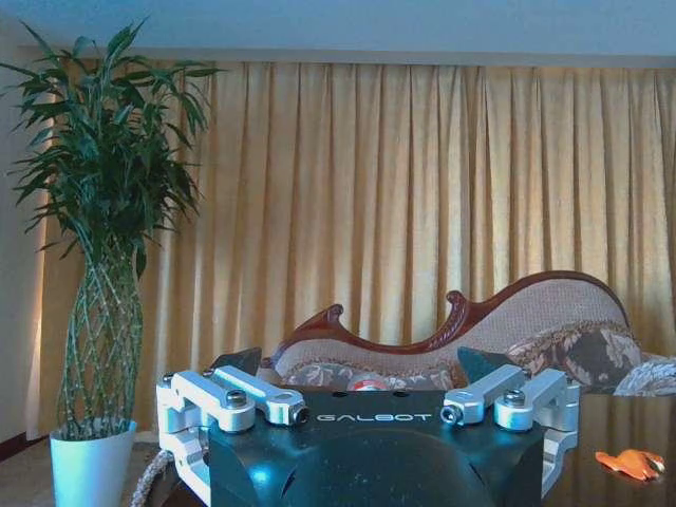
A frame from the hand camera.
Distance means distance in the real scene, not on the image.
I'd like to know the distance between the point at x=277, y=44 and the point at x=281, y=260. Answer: 121.7 cm.
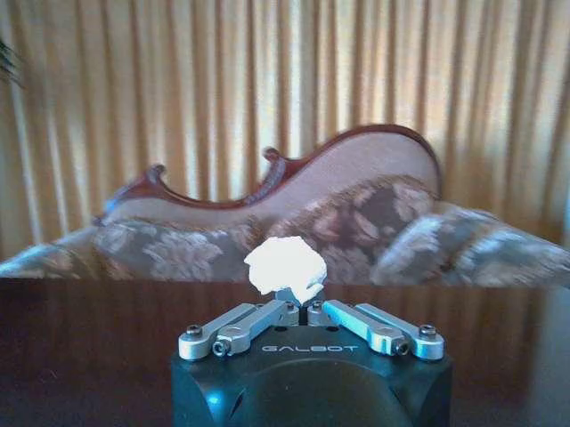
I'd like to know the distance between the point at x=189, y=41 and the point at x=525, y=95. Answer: 203.7 cm.
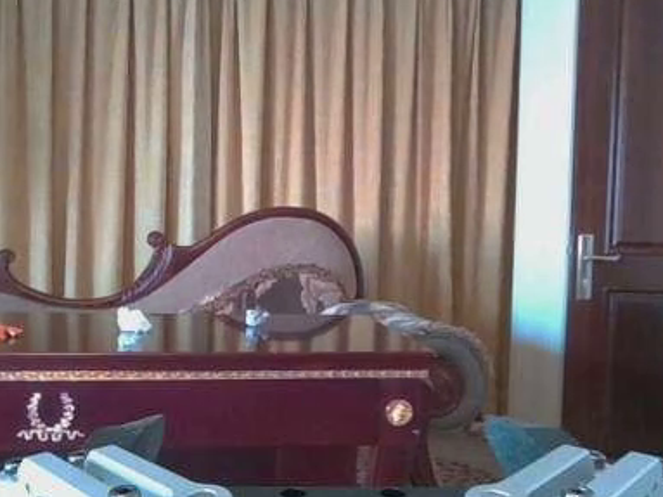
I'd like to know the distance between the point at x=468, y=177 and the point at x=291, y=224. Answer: 116.1 cm.
